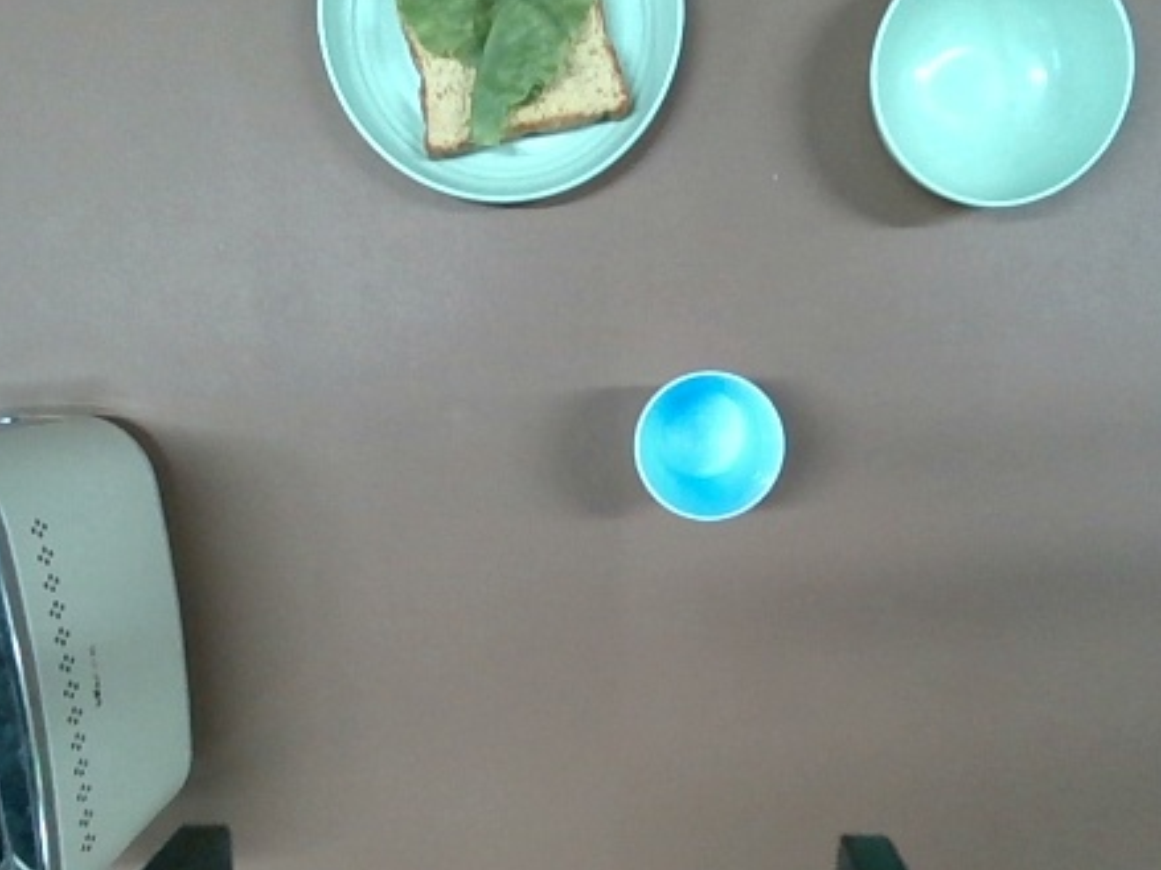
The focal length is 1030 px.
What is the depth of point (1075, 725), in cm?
63.4
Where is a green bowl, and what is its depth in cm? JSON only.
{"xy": [1000, 70], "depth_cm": 56.4}
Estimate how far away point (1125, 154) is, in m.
0.58
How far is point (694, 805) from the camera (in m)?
0.65
